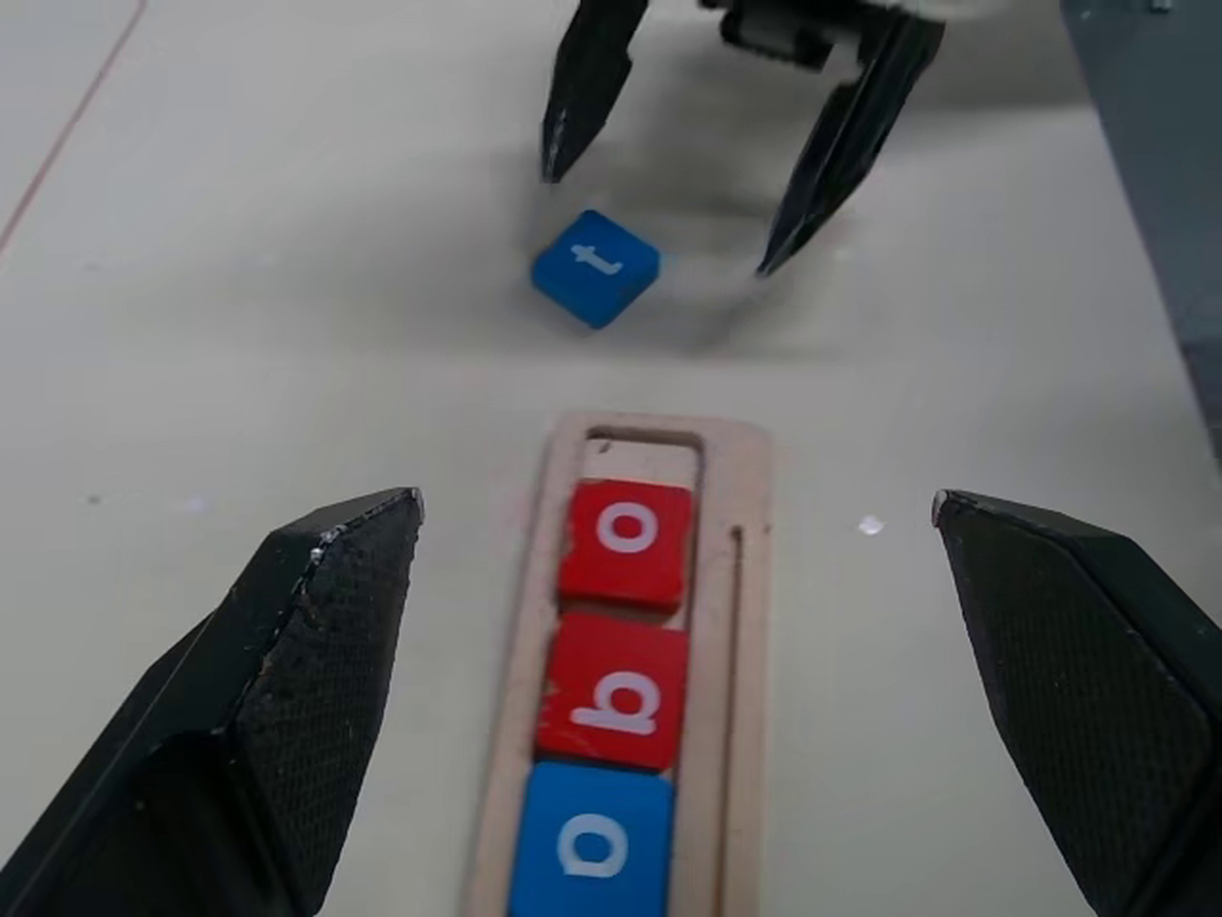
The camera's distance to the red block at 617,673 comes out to seven inches.
